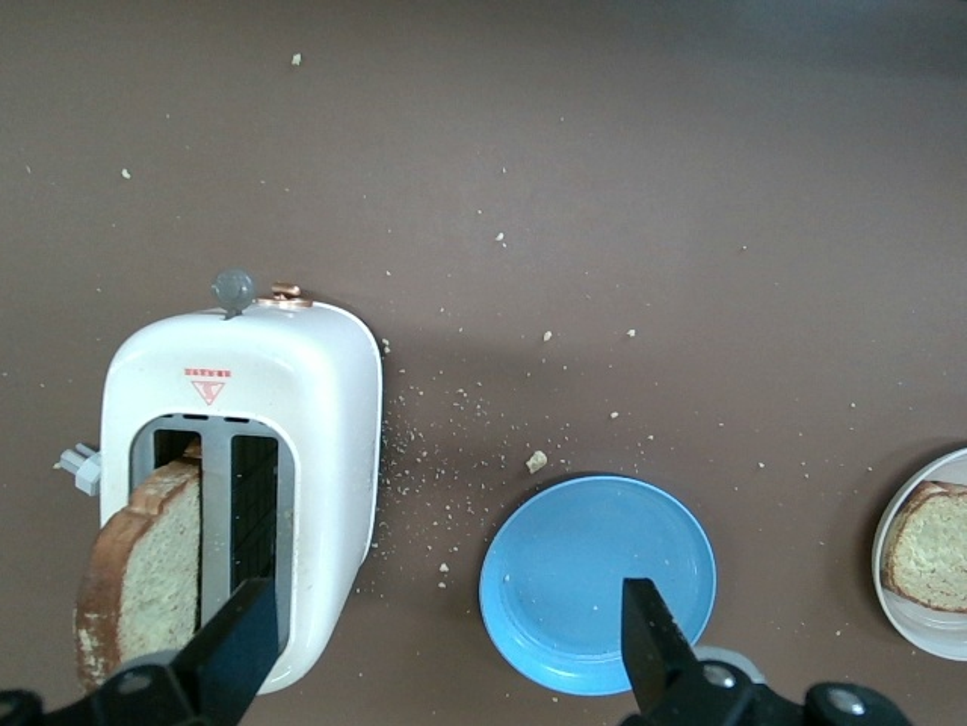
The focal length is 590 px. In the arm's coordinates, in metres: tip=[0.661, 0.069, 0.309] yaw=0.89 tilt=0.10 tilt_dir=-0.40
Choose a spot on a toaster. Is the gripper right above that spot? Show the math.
Toaster: at (325, 409)
Spot straight below the gripper: (465, 374)
Gap right in the picture: about -0.074 m
Gap up in the picture: about 0.013 m (measured parallel to the ground, though from here the point appears below the landing spot)
Picture right, in the arm's axes = (cos(yaw), sin(yaw)) = (cos(0.89), sin(0.89)) = (0.629, 0.777)
Picture up, in the arm's axes = (-sin(yaw), cos(yaw)) = (-0.777, 0.629)
Move = gap right * picture right + gap up * picture up = -0.074 * (0.629, 0.777) + 0.013 * (-0.777, 0.629) = (-0.057, -0.049) m
Target = tip + move = (0.661, 0.069) + (-0.057, -0.049) = (0.604, 0.020) m
Length of the move = sqrt((-0.057)^2 + (-0.049)^2) = 0.075 m
Lined up (within 0.02 m)? 0.075 >= 0.02, so no
